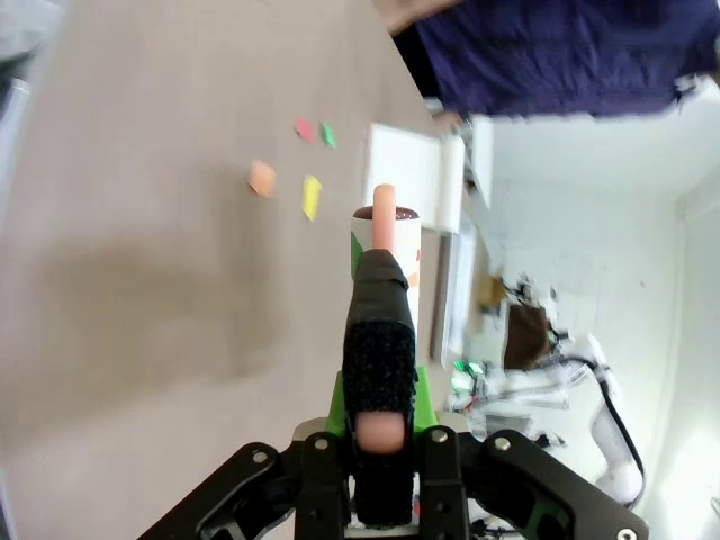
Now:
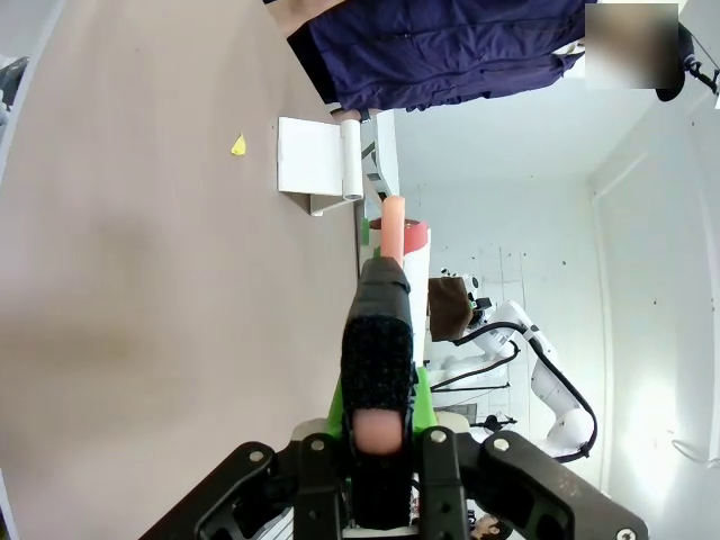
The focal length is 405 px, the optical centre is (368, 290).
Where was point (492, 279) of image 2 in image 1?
[569, 287]
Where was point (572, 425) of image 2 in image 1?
[621, 481]
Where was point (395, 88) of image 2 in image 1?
[505, 99]
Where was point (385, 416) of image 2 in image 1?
moved
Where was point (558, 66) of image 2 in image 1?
[676, 99]
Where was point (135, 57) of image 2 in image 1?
[187, 79]
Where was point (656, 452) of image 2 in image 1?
[691, 502]
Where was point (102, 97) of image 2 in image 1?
[137, 141]
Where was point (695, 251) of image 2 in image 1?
out of view
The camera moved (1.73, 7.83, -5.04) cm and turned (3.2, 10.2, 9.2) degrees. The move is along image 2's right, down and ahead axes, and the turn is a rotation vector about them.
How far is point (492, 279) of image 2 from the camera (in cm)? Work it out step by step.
Same point in image 1: (569, 287)
Lens distortion: too large to triangulate
Depth by eye ~ 434.5 cm
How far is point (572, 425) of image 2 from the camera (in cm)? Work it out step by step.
Same point in image 1: (621, 481)
Lens distortion: too large to triangulate
Depth by eye ~ 99.4 cm
